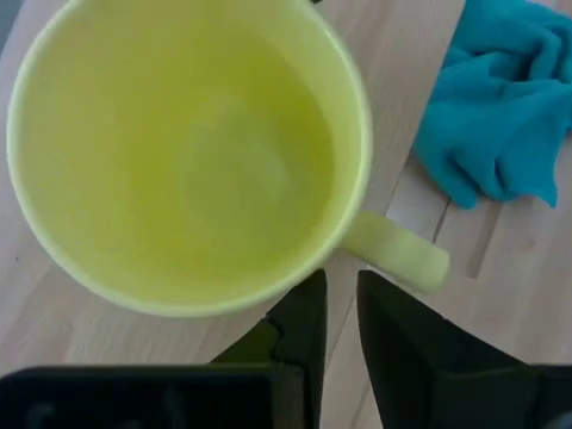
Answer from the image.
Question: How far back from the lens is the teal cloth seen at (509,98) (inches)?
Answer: 10.8 inches.

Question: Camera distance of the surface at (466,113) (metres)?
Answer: 0.280 metres.

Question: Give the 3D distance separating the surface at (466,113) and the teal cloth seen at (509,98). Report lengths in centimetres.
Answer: 3.2 centimetres.

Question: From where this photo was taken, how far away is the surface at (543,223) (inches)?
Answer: 12.5 inches.

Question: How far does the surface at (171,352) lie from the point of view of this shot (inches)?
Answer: 7.2 inches.

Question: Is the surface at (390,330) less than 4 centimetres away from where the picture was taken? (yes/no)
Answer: No.

